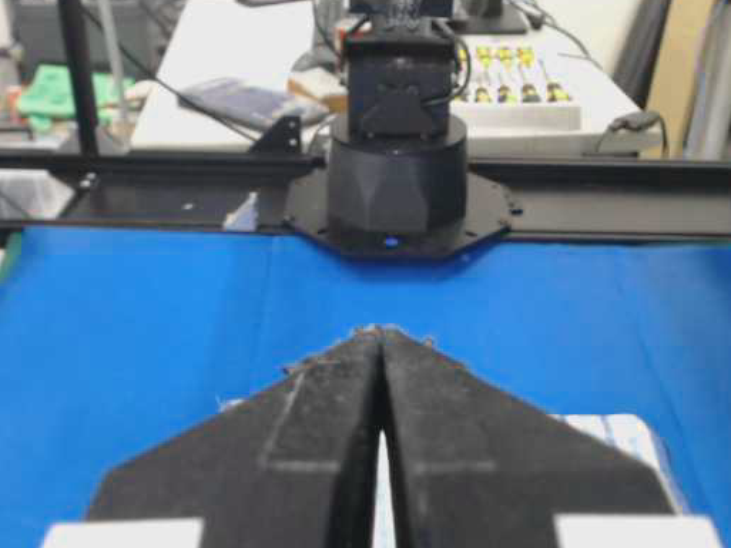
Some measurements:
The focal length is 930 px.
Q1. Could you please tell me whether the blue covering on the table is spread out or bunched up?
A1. The blue covering is spread out flat over the table.

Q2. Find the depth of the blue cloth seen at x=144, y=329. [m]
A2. Approximately 0.666 m

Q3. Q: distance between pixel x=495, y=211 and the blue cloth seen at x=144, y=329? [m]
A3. Approximately 0.329 m

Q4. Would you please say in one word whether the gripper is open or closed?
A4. Closed

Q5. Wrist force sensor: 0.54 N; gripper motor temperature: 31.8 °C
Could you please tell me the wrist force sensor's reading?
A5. The wrist force sensor reads 0.54 N.

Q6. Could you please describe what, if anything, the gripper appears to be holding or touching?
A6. The gripper's fingers hide whatever may be between or beneath them, but a white cloth-like item with pale stripes is partly visible behind them.

